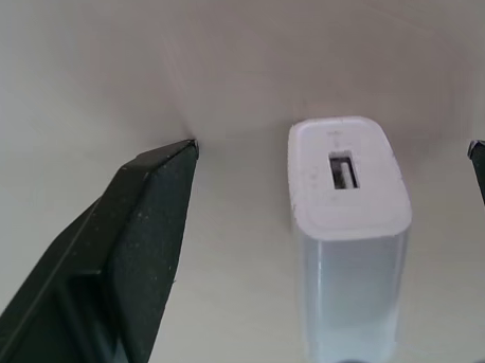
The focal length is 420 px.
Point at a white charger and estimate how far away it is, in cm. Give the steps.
Location: (349, 217)
Edge pixels: (299, 248), (406, 236)
Apparent size = √((406 - 299)² + (248 - 236)²) = 108 px
Actual size ≈ 2.0 cm
Depth = focal length · actual size / apparent size = 420 · 2.0 / 108 = 7.8 cm
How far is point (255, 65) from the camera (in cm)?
9.5
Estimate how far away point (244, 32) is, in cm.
9.0
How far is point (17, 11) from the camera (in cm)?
8.4
